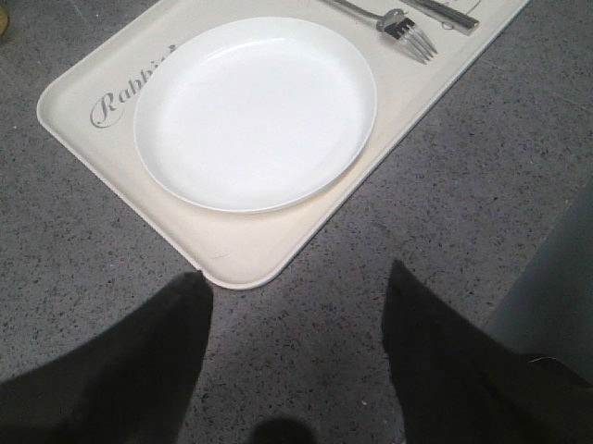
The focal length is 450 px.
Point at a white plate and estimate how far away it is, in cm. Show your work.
Pixel: (258, 111)
Edge pixels: (134, 114), (374, 114)
Apparent span = 374 − 134 = 240 px
True span ≈ 18.3 cm
Distance from the camera = focal length × true span / apparent span = 450 × 18.3 / 240 = 34.3 cm
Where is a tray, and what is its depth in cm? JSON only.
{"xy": [239, 250], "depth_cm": 30.8}
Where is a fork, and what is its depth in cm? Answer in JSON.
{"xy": [394, 23], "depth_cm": 37.8}
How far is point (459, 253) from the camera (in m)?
0.292
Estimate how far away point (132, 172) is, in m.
0.350
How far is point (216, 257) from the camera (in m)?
0.308
